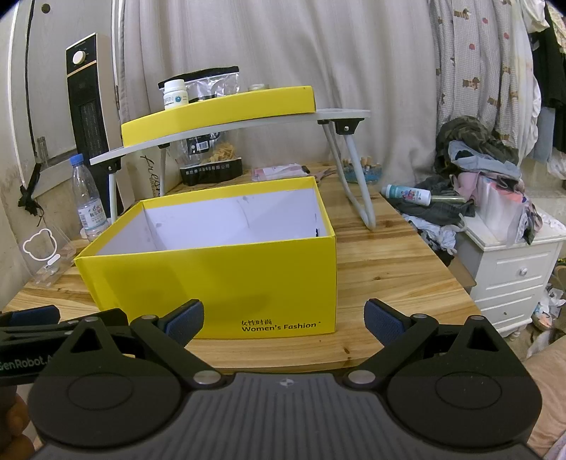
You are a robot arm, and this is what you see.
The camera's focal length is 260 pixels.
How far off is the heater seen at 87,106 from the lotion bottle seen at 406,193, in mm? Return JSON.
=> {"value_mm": 943}
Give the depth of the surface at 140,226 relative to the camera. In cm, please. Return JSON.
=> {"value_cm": 38.4}
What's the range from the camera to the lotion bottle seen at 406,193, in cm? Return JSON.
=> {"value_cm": 72.5}
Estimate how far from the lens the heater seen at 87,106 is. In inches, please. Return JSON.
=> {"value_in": 18.8}
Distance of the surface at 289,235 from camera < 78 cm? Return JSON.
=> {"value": true}
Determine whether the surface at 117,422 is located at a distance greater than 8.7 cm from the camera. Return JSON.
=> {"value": false}
